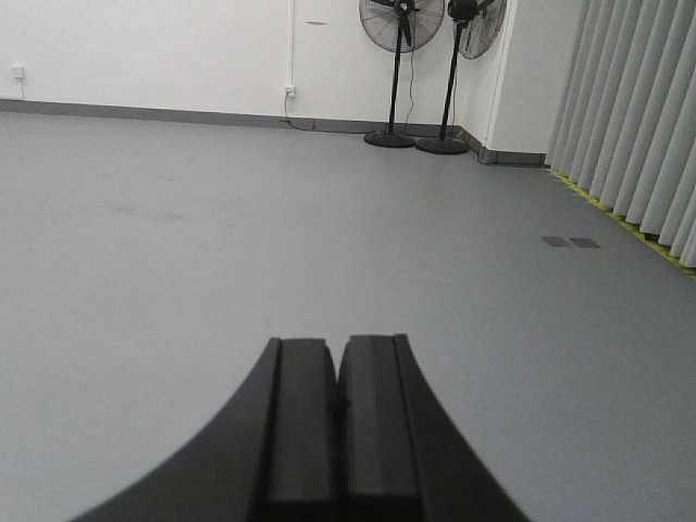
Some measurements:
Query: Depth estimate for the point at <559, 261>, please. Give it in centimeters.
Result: The point at <559, 261> lies at roughly 230.9 cm from the camera.
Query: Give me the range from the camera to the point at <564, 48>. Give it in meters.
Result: The depth of the point at <564, 48> is 3.333 m.
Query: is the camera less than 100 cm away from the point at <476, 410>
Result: no
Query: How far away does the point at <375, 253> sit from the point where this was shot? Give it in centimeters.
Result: The point at <375, 253> sits 226.3 cm from the camera.
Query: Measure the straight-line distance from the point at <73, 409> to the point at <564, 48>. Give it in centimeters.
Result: Straight-line distance, the point at <73, 409> to the point at <564, 48>: 326.5 cm.
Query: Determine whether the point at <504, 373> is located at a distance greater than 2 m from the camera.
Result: no
